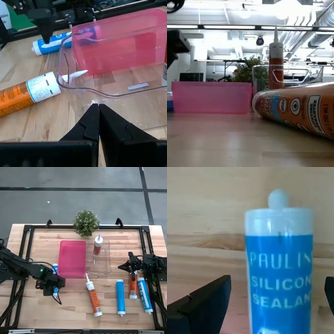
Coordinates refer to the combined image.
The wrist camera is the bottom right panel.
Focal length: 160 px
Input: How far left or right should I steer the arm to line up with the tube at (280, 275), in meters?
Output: left 0.002
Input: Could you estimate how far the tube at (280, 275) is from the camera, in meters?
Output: 0.098
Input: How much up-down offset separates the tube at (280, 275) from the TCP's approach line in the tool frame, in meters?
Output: up 0.011
